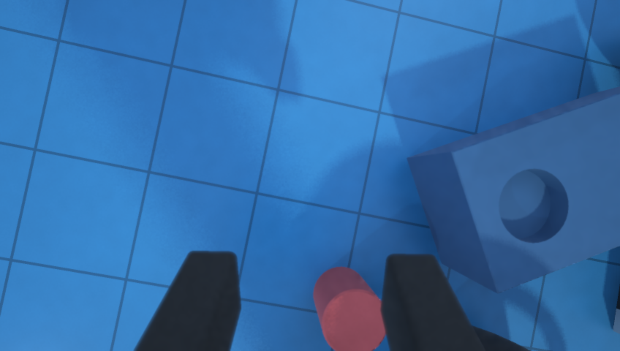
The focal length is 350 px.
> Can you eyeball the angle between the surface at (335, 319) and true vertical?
roughly 90 deg
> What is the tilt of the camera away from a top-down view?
roughly 5 deg
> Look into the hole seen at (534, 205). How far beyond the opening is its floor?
roughly 0.9 cm
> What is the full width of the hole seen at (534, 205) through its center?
roughly 2.9 cm
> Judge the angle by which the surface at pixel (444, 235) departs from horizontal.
roughly 90 deg
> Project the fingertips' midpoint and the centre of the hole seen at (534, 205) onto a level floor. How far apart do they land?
roughly 9.3 cm
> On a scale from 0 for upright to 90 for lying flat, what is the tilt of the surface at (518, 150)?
roughly 90 deg
